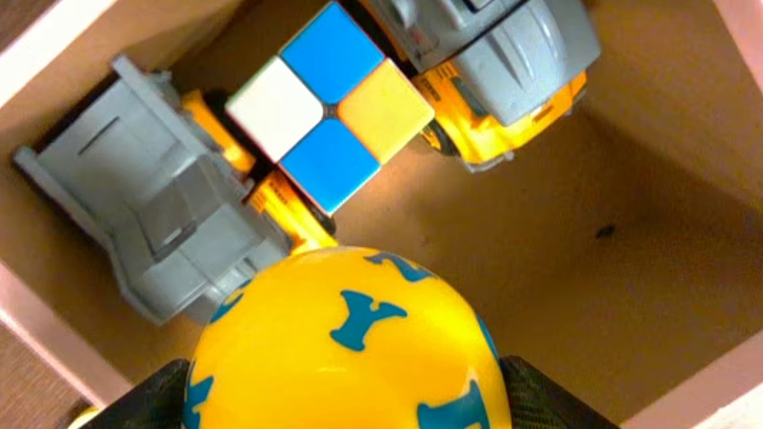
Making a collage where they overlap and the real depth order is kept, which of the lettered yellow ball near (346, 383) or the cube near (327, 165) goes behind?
the cube
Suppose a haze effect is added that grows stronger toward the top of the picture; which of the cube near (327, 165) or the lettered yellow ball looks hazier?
the cube
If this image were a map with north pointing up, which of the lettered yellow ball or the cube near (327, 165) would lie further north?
the cube
